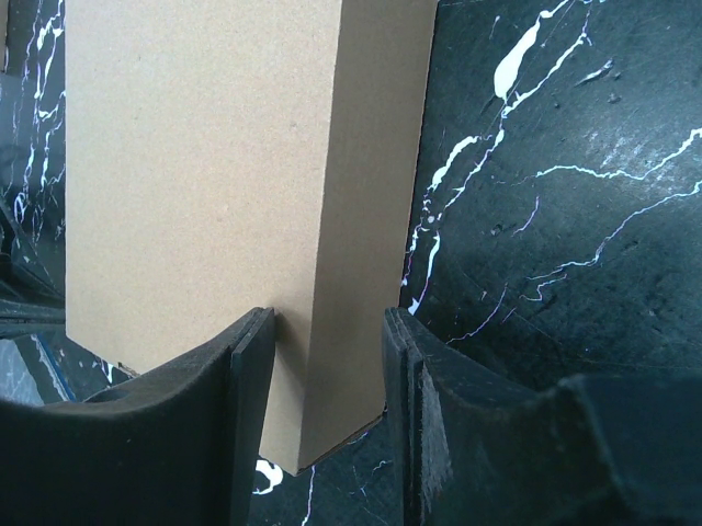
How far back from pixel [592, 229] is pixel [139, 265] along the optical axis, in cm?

4.9

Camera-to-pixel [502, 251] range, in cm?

16.4

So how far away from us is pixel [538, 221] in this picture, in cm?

15.6

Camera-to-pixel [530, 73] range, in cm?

15.4

